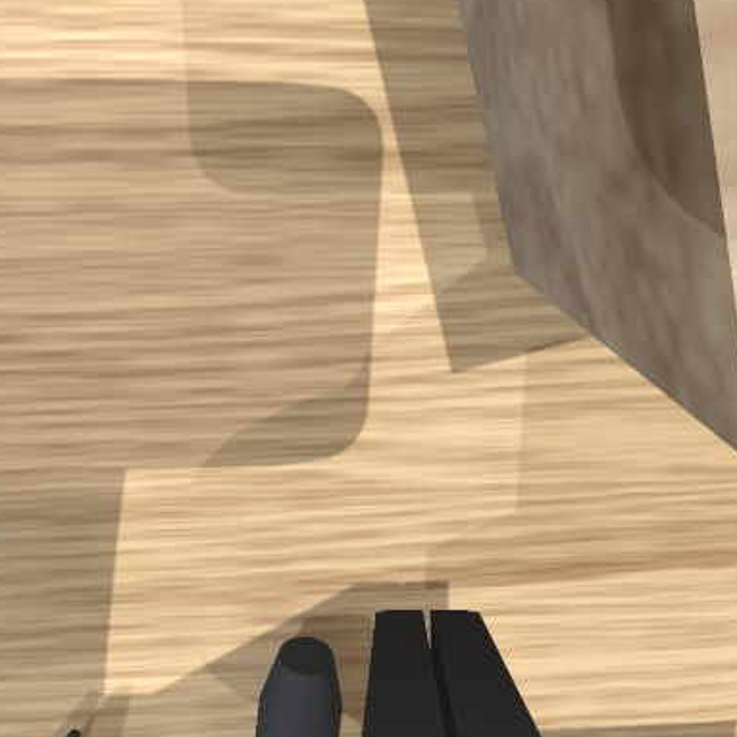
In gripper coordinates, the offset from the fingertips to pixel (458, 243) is zero centimetres to the right, five centimetres up and one centimetre forward.
